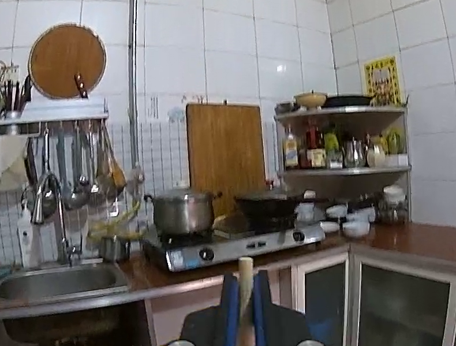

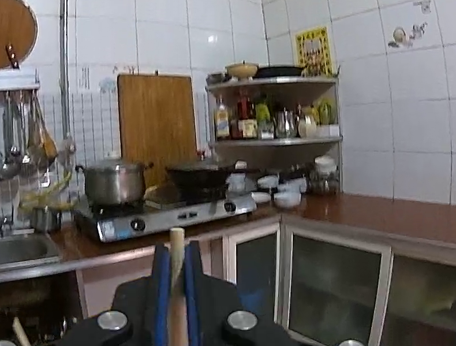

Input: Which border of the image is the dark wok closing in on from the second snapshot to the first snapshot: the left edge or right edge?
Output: right edge
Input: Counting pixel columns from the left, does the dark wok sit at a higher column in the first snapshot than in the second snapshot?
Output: yes
